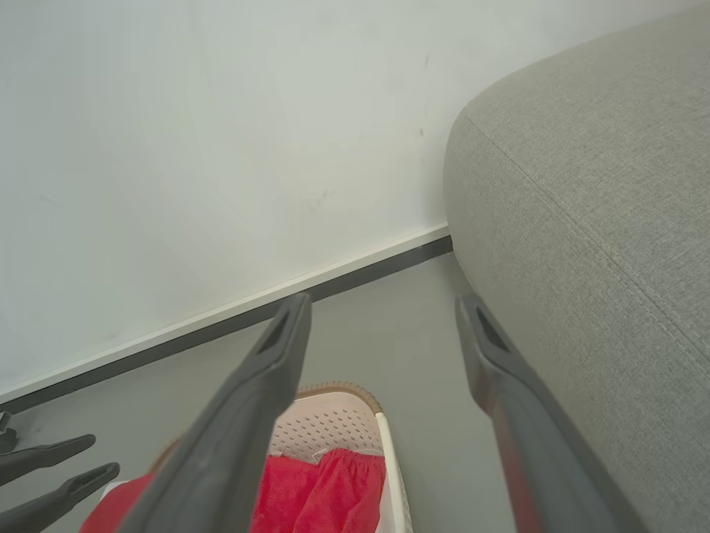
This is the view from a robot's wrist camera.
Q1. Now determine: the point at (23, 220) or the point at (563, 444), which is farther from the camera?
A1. point at (23, 220)

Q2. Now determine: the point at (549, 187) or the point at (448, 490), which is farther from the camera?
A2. point at (448, 490)

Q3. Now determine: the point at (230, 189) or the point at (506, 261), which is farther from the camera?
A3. point at (230, 189)

